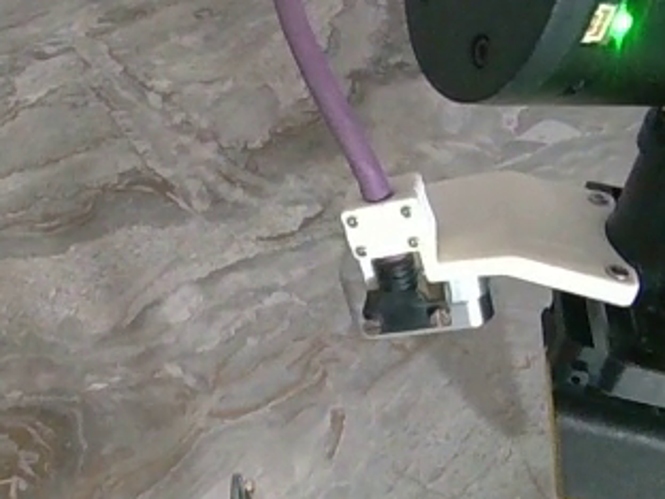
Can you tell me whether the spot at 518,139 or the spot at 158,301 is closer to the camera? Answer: The spot at 158,301
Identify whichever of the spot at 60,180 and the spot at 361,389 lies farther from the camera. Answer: The spot at 60,180
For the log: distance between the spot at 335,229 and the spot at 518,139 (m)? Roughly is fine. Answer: 0.13 metres
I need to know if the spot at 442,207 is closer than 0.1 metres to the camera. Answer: No
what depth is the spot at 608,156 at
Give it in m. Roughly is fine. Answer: 0.47 metres
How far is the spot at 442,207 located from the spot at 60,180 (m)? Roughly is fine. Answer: 0.25 metres
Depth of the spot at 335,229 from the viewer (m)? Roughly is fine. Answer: 0.41 metres
